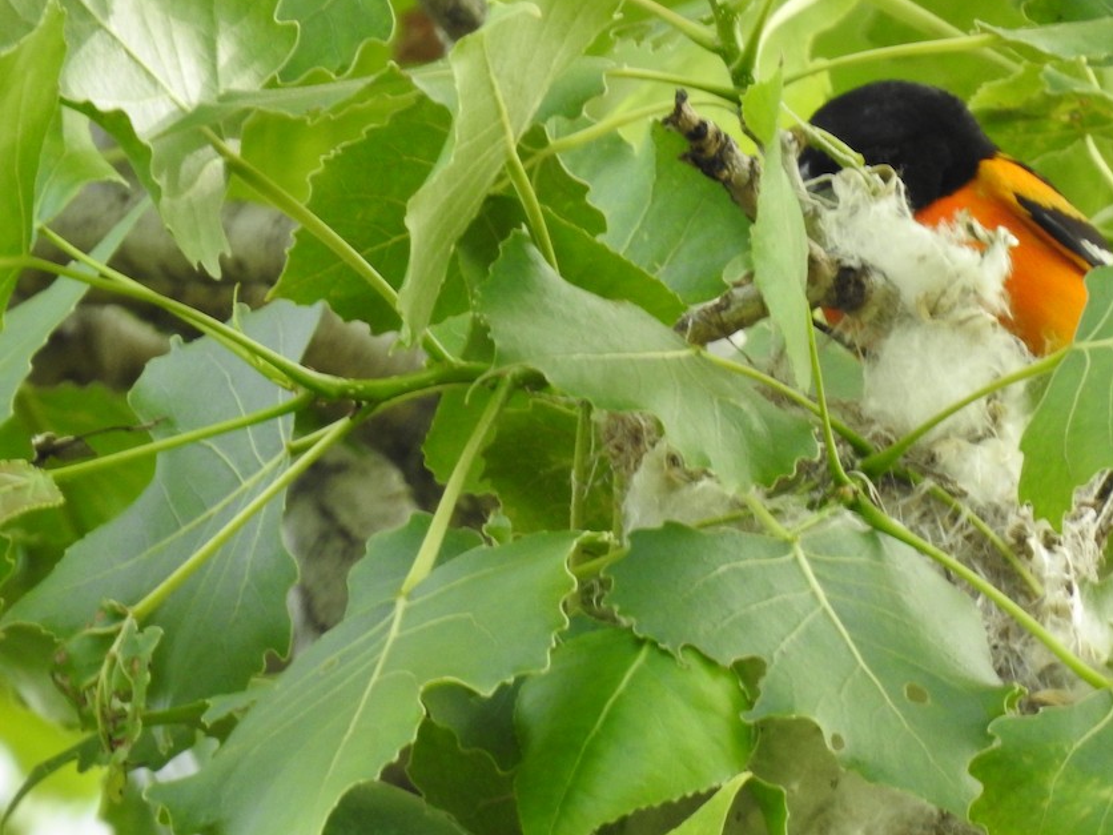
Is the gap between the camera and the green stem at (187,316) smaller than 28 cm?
nope

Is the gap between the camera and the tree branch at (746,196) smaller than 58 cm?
yep

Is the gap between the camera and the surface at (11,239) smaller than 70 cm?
yep

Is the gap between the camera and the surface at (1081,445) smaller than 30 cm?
nope

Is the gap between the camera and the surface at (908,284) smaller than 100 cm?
yep

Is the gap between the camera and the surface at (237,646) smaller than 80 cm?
yep

